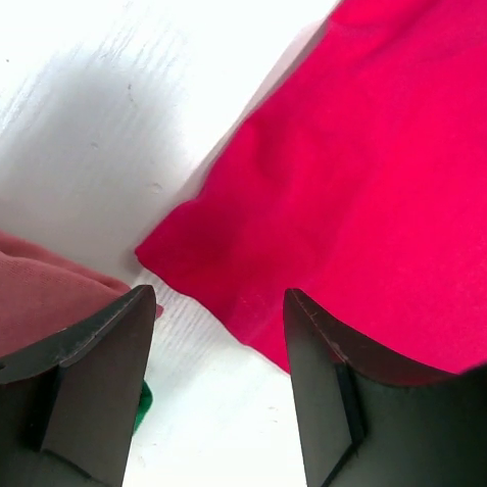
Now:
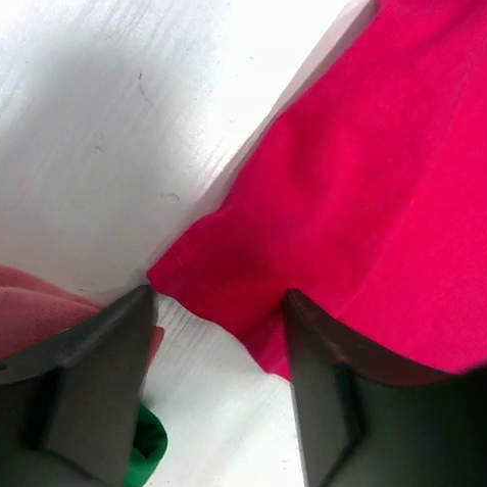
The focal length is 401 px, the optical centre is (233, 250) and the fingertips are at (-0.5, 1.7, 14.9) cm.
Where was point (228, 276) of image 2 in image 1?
[205, 256]
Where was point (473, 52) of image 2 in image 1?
[406, 67]
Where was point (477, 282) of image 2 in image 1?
[433, 269]
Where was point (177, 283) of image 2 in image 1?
[161, 261]
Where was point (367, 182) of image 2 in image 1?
[323, 176]
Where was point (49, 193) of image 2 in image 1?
[54, 181]
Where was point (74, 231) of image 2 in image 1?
[73, 212]
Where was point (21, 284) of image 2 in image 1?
[31, 254]
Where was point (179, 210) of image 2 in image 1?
[162, 198]
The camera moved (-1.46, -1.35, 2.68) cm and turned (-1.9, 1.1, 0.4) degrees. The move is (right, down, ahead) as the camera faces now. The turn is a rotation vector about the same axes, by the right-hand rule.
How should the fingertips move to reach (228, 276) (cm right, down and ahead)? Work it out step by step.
In image 1: (205, 256)
Lens distortion: small
Corrected for the turn = (205, 256) rotated by (1.9, -1.1, -0.4) degrees = (197, 243)
Disparity in y = 243 - 276 = -33 px
Pixels from centre = 243 - 250 = -7 px
Depth = (focal length * move down - pixels from centre * move ahead) / disparity = (401 * (-1.35) - (-7) * 2.68) / (-33) = (-541.35 - (-18.76)) / (-33) = -522.59 / (-33) = 15.8 cm
Right of the camera = (x - centre x) * depth / focal length = (228 - 233) * 15.8 / 401 = -0.2 cm
Down from the camera = (y - centre y) * depth / focal length = (276 - 250) * 15.8 / 401 = 1.0 cm
Offset = (right, down, depth) - fingertips = (-0.2, 1.0, 15.8) - (-0.5, 1.7, 14.9) = (0.3, -0.7, 0.9) cm
Between the fingers? maybe
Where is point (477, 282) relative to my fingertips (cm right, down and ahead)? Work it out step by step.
In image 1: (433, 269)
Lens distortion: small
Corrected for the turn = (433, 269) rotated by (1.9, -1.1, -0.4) degrees = (423, 254)
Disparity in x = 423 - 477 = -54 px
Pixels from centre = 423 - 233 = 190 px
Depth = (focal length * move right - pixels from centre * move ahead) / disparity = (401 * (-1.46) - 190 * 2.68) / (-54) = (-585.46 - 509.2) / (-54) = -1094.66 / (-54) = 20.3 cm
Right of the camera ~ 12.6 cm
Down from the camera ~ 1.6 cm
Offset = (right, down, depth) - fingertips = (12.6, 1.6, 20.3) - (-0.5, 1.7, 14.9) = (13.1, -0.1, 5.4) cm
Between the fingers? no
